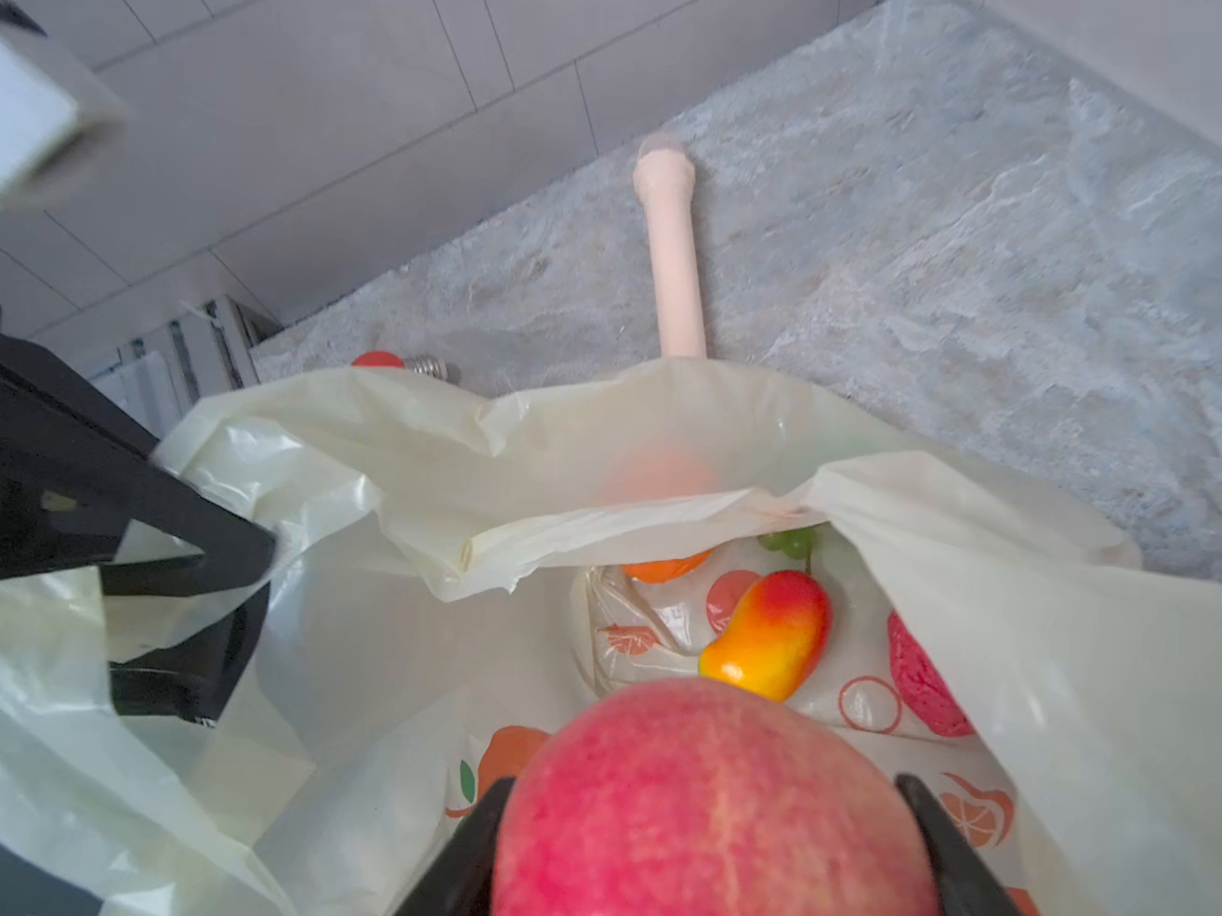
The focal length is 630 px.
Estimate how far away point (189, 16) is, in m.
0.400
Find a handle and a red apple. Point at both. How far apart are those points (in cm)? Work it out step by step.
Handle: at (663, 168), depth ≈ 48.3 cm
Red apple: at (707, 838), depth ≈ 6.4 cm
Offset across the image ≈ 23.6 cm
Depth offset = 48.3 - 6.4 = 41.9 cm
Straight-line distance = √(offset across the image² + depth offset²) = √(23.6² + 41.9²) = 48.1 cm
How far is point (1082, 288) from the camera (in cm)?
44.8
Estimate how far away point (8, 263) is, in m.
0.435
